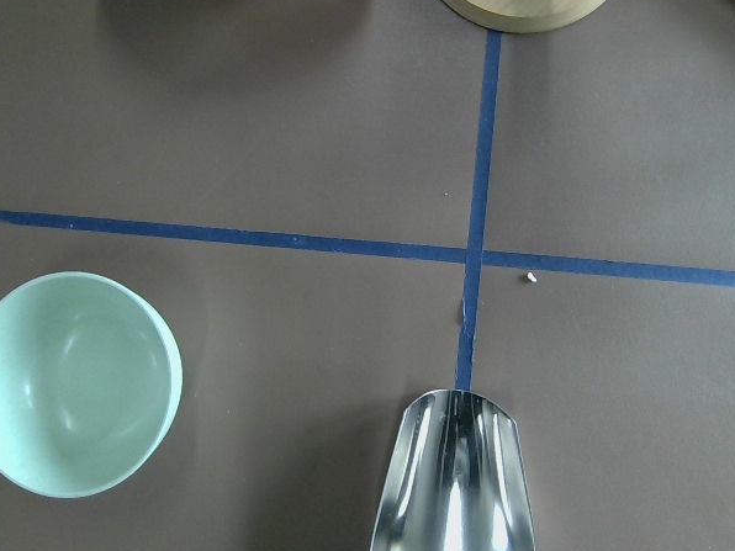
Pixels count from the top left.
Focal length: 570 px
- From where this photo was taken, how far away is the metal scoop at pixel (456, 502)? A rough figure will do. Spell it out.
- Thirty-five centimetres.
